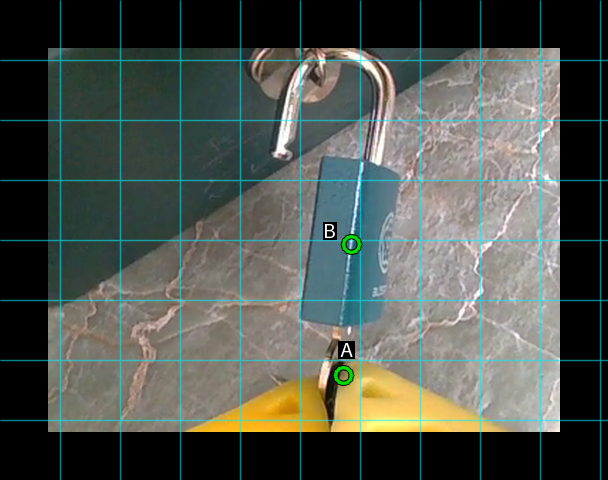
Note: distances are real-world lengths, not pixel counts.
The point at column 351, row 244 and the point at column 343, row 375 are 22 mm apart.
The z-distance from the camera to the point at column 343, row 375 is 91 mm.
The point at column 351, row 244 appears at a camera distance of 82 mm.
